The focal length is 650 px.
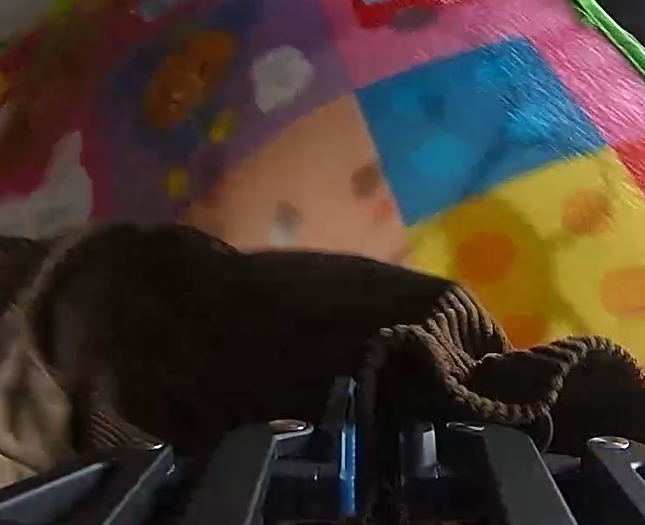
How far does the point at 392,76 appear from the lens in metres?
0.327

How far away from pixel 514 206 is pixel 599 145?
4.8cm

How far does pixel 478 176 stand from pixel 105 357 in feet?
0.597

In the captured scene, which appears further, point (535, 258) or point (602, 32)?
point (602, 32)

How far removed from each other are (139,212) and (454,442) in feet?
1.113

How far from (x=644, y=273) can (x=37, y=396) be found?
9.72 inches

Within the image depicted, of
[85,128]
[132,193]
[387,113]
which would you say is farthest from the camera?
[85,128]

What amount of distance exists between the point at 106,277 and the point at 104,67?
0.275m

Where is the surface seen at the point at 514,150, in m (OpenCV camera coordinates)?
(0.081, -0.047, 0.268)

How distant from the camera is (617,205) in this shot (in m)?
0.233

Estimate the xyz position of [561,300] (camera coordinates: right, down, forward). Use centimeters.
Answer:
(8.4, 1.4, 22.1)

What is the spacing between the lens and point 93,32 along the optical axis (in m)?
0.612

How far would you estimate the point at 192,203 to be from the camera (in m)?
0.369

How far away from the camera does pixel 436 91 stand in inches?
12.12

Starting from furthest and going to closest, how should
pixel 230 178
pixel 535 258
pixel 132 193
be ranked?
pixel 132 193 > pixel 230 178 > pixel 535 258

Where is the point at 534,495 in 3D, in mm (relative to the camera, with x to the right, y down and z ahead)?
(25, 29, 74)

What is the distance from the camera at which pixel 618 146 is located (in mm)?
253

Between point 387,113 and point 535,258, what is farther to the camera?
point 387,113

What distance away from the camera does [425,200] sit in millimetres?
273

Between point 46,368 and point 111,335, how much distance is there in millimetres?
35

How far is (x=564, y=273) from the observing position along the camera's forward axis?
0.226 m

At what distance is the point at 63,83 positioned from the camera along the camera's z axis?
575 mm

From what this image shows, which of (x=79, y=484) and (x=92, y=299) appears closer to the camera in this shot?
(x=79, y=484)
